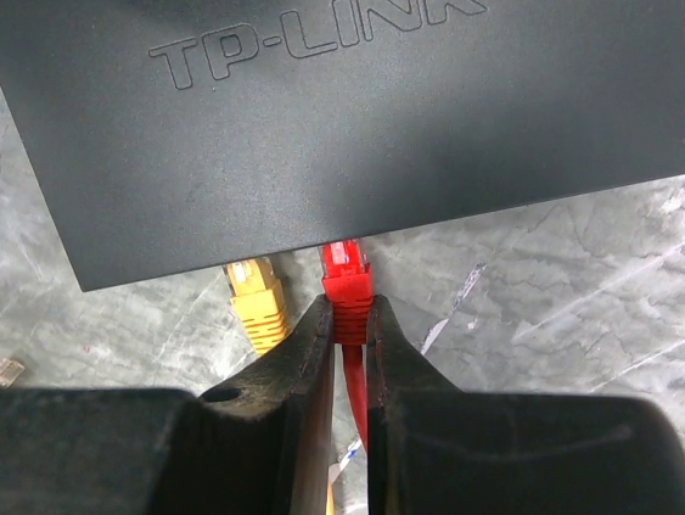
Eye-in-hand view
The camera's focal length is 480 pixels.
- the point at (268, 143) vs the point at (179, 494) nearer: point at (179, 494)
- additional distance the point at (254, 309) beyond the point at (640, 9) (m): 0.04
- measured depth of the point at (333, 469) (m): 0.09
